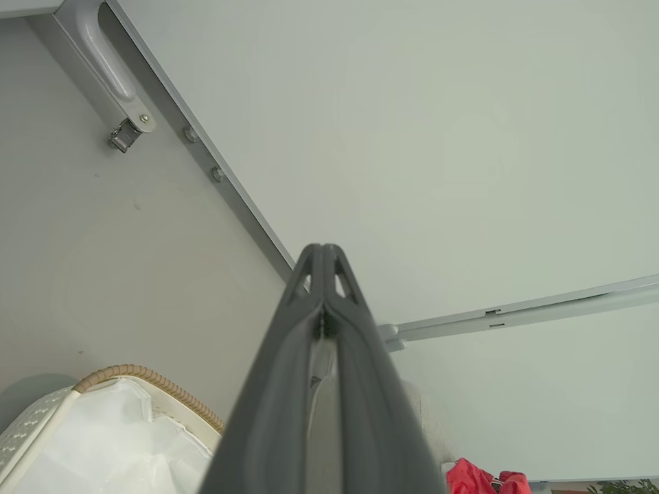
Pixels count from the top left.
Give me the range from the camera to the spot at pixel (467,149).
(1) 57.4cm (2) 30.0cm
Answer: (1) 57.4cm
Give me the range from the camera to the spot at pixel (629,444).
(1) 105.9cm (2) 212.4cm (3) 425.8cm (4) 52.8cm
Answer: (1) 105.9cm
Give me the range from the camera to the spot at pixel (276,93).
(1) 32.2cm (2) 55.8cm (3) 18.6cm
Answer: (2) 55.8cm
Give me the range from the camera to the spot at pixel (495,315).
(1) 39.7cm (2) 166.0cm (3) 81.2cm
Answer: (3) 81.2cm
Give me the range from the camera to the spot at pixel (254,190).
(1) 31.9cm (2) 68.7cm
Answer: (2) 68.7cm
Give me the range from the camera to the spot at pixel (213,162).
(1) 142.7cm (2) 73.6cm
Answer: (2) 73.6cm
